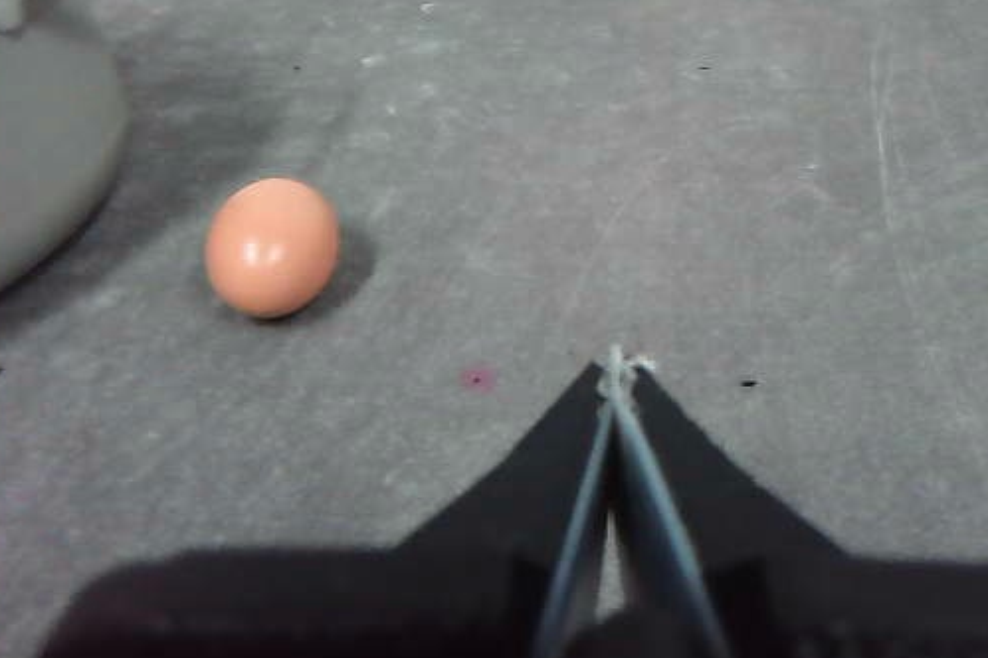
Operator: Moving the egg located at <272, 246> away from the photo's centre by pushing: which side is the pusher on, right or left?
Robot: right
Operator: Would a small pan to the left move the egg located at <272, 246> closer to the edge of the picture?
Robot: no
